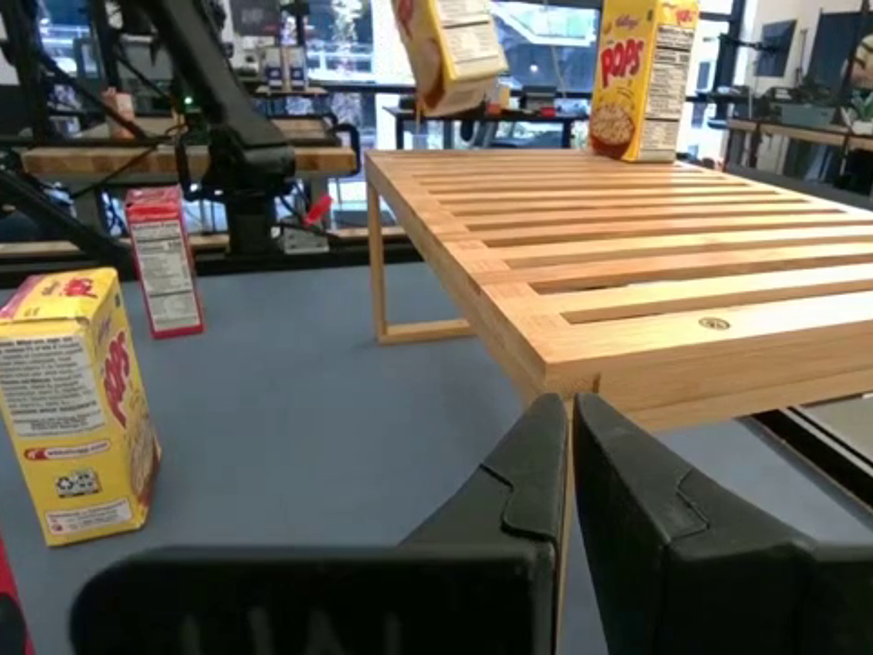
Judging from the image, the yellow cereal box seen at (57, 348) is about 5 inches long.
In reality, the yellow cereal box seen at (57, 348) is 3 inches wide.
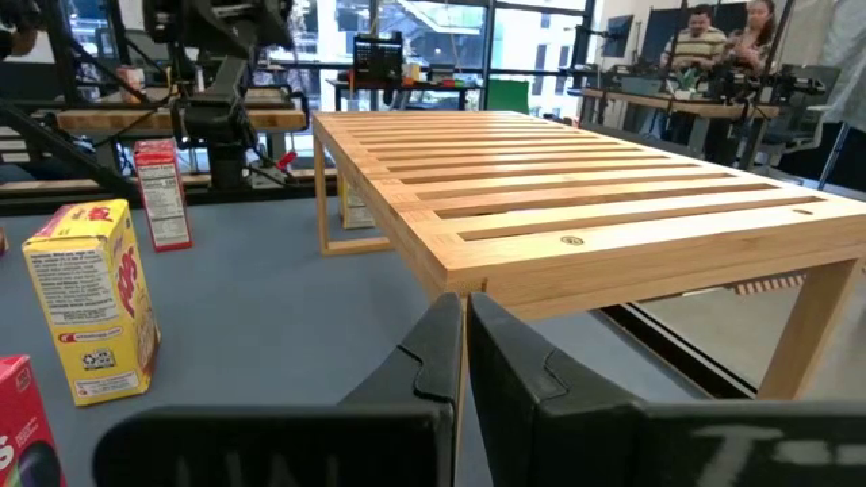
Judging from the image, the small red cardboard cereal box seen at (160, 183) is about 5 inches long.
